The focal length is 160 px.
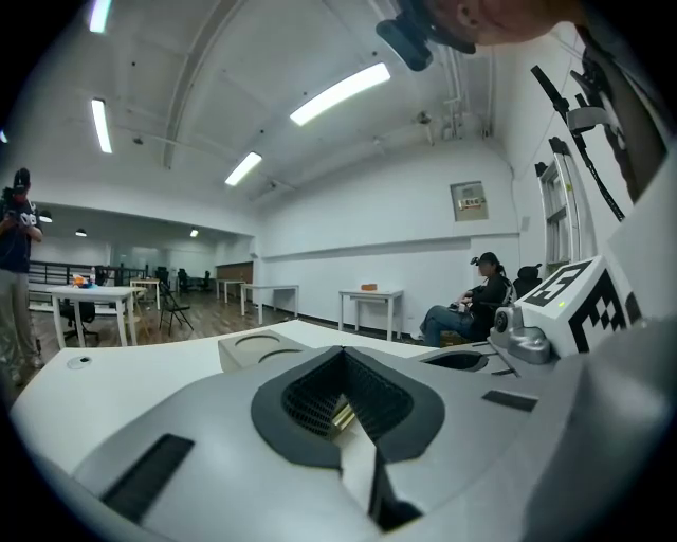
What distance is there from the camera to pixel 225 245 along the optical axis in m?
5.620

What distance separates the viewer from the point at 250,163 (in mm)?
2181

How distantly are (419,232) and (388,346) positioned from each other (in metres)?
2.119

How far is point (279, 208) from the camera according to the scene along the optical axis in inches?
154.80

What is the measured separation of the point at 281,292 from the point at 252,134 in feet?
11.213

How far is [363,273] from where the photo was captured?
8.764ft

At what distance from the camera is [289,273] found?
3701 millimetres

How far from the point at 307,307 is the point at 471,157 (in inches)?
156.30

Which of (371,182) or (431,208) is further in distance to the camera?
(371,182)

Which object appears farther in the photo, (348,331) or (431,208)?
(348,331)

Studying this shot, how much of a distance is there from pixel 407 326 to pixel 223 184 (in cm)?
522.5

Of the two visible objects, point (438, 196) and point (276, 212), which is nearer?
point (438, 196)

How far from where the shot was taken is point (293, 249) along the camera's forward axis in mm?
3538

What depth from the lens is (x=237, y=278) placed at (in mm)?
5287

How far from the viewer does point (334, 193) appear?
9.750 feet

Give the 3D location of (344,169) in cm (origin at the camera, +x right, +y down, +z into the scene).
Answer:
(6.9, -193.7, 287.3)

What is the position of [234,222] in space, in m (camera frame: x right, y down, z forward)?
(-2.878, -1.229, 3.800)
